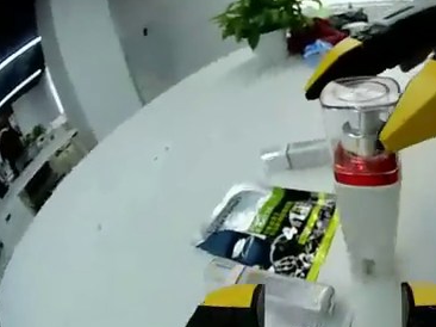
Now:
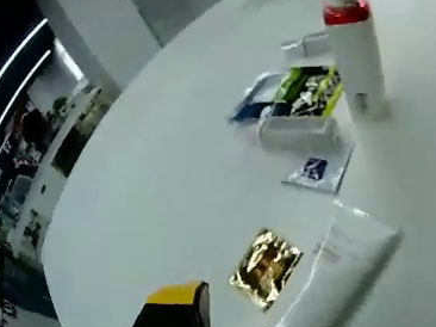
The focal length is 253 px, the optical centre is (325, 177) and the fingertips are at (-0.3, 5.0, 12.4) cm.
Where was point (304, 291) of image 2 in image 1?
out of view
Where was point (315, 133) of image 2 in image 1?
[308, 308]
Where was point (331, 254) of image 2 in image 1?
out of view
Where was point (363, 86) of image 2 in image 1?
[373, 253]
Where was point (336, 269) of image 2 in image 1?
out of view
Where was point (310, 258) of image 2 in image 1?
out of view
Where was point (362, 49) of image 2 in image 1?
[382, 218]
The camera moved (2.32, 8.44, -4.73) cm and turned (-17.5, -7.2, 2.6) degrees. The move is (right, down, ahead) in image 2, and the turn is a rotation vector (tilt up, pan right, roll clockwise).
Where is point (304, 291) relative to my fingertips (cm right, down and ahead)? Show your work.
Match in image 1: out of view, so can't triangulate
Depth ≈ 17.3 cm
Right of the camera ≈ -1.5 cm
Down from the camera ≈ 8.4 cm
Offset = (right, down, depth) - fingertips = (-1.5, 8.4, 17.3) - (-0.3, 5.0, 12.4) = (-1.2, 3.4, 4.9) cm
Between the fingers? no
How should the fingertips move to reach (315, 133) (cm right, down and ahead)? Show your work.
Match in image 1: (308, 308)
Lens distortion: too large to triangulate
Depth ≈ 24.3 cm
Right of the camera = (x - centre x) · depth / focal length = (315 - 325) · 24.3 / 253 = -1.0 cm
Down from the camera = (y - centre y) · depth / focal length = (133 - 177) · 24.3 / 253 = -4.2 cm
Offset = (right, down, depth) - fingertips = (-1.0, -4.2, 24.3) - (-0.3, 5.0, 12.4) = (-0.7, -9.2, 11.9) cm
Between the fingers? no
